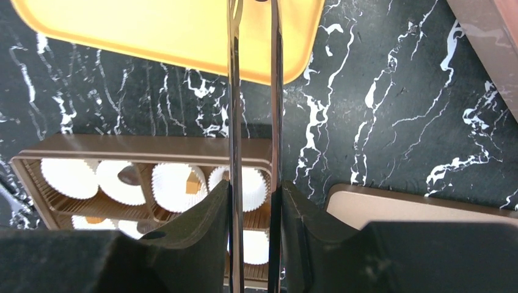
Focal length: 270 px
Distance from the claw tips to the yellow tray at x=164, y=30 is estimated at 21 cm.
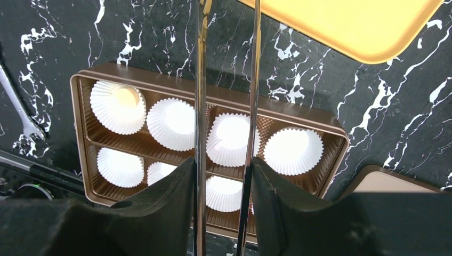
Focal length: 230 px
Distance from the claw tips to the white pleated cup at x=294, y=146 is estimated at 16 cm.
